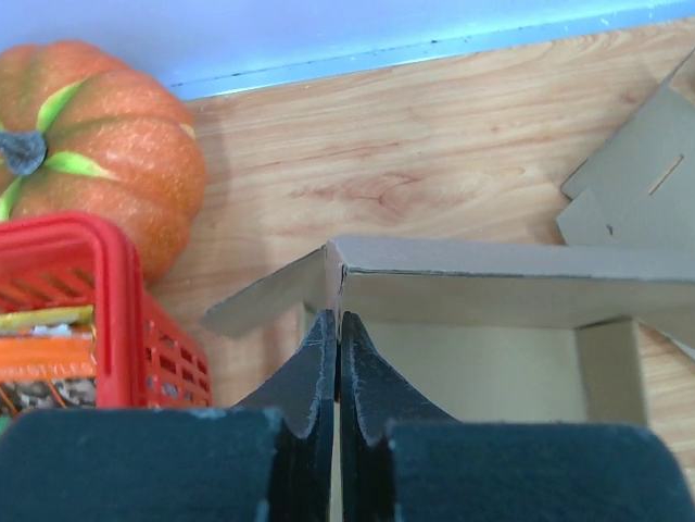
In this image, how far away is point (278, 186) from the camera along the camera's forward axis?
0.47 metres

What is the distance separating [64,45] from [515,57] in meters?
0.44

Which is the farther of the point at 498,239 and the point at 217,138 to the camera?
the point at 217,138

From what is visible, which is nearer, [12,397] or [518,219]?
[12,397]

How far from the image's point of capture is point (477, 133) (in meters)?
0.49

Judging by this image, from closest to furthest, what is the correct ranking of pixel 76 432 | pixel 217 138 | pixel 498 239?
pixel 76 432
pixel 498 239
pixel 217 138

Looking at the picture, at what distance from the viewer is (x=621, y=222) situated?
0.46 meters

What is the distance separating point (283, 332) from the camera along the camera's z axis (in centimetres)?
42.9

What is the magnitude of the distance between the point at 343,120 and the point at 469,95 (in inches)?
5.39

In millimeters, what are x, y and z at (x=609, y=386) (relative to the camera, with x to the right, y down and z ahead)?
(220, 105, 393)

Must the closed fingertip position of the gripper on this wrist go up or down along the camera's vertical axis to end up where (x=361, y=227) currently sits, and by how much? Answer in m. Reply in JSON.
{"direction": "up", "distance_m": 0.051}

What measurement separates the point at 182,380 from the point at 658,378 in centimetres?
40.0

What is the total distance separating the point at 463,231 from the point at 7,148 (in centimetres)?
37.9

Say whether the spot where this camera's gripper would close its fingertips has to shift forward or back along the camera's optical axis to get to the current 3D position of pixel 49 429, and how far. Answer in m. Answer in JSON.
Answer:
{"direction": "back", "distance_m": 0.117}

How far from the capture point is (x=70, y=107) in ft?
1.12

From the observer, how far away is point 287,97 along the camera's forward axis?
501mm

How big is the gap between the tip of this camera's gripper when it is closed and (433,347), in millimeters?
282

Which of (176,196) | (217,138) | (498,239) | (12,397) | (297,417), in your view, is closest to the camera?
(297,417)

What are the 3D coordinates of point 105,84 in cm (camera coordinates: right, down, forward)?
(-18.1, -13.3, 34.9)

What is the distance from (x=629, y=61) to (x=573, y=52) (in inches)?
2.36

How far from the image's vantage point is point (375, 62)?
20.35 inches

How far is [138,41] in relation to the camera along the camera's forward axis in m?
0.46

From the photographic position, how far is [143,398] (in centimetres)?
19.4

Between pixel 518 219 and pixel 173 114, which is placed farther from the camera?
pixel 518 219

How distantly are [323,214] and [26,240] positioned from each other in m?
0.28

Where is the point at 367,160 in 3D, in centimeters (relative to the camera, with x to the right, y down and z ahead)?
(2.0, -10.2, 47.9)

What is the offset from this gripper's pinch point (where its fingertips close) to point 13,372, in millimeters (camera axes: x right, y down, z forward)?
(-195, 47, 123)
